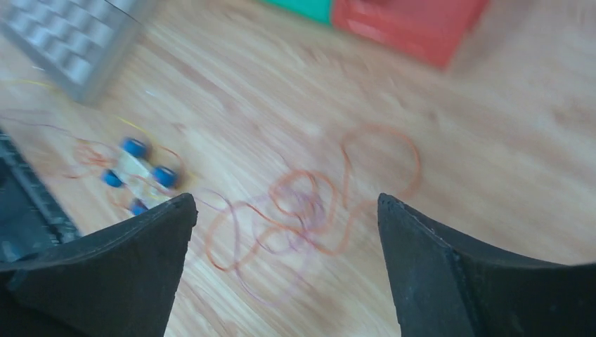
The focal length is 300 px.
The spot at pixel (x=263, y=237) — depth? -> 321 millimeters
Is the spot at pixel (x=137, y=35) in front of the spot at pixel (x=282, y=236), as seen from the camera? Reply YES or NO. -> NO
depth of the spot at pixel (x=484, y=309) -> 64 millimeters
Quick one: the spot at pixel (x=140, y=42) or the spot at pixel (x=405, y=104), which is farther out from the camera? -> the spot at pixel (x=140, y=42)
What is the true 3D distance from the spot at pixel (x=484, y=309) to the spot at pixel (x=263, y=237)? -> 272 millimeters
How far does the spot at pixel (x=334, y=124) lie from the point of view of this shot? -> 314 millimeters
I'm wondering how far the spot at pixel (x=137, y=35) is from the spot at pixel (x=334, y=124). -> 326 millimeters
